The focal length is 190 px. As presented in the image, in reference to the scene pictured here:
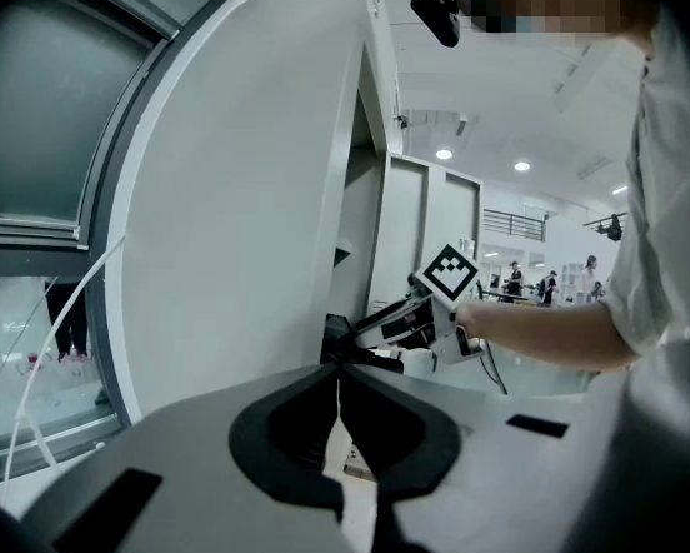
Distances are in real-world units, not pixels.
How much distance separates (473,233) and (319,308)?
43.4cm

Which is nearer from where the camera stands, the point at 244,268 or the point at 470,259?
the point at 244,268

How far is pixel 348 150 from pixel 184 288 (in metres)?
0.157

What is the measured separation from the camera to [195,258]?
107 millimetres

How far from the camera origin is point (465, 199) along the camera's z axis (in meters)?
0.383

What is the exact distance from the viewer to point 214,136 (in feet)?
0.328

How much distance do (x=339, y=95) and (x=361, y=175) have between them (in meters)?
0.304

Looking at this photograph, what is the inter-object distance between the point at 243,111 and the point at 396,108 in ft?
1.855

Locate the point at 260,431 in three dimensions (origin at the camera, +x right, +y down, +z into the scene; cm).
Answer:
(-2.5, 4.7, 4.5)

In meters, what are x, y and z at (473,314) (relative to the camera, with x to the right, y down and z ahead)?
(0.178, 0.054, 0.234)

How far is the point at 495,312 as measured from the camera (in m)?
0.226

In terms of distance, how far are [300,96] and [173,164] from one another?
11.0 cm

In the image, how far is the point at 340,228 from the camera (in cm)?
40.4

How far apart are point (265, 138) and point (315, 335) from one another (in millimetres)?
138

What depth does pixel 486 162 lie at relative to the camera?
10.821 feet

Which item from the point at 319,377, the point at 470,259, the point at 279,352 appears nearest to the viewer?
the point at 319,377

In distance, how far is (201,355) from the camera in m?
0.112

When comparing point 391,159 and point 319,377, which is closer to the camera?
point 319,377

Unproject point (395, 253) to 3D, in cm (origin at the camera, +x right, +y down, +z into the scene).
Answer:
(10.5, -4.7, 38.2)

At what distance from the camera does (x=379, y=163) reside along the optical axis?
0.366m

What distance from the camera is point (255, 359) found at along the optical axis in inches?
4.36

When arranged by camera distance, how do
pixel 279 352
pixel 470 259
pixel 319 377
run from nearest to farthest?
1. pixel 319 377
2. pixel 279 352
3. pixel 470 259
